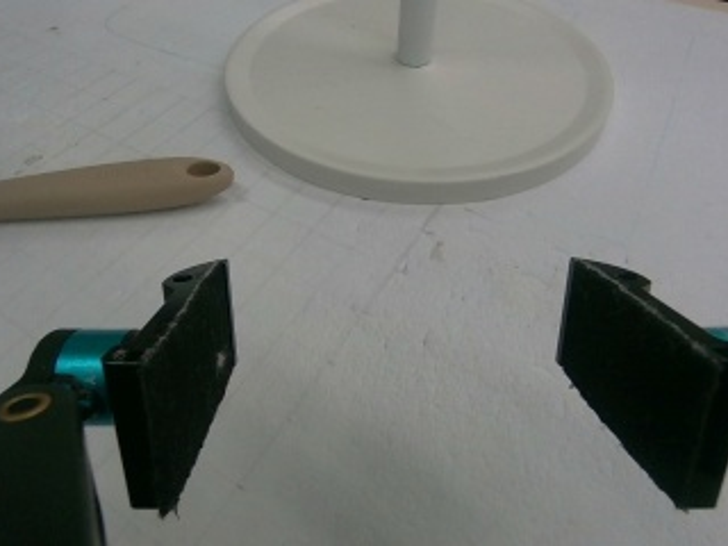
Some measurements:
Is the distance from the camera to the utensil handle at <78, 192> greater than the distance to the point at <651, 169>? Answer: No.
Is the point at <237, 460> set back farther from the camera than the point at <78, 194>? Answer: No.
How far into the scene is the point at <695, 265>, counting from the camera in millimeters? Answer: ~194 mm.
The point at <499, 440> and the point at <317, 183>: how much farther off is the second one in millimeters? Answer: ~71 mm.
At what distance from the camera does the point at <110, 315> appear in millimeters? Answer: ~177 mm.
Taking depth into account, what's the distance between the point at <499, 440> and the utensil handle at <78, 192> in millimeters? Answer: ~186 mm.
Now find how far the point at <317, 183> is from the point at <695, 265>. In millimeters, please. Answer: ~155 mm.
